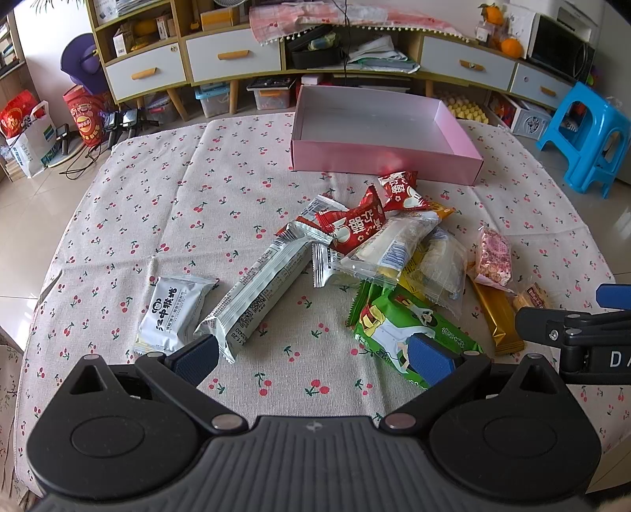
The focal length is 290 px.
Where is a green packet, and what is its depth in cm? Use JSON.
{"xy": [384, 319], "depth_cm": 19.3}
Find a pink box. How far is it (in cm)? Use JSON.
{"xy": [345, 128], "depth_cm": 42.0}
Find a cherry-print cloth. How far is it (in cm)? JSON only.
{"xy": [198, 199], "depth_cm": 33.0}
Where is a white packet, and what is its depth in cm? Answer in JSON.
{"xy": [167, 326], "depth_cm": 22.2}
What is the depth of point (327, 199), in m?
0.31
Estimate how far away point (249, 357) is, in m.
0.22
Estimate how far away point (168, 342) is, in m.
0.22
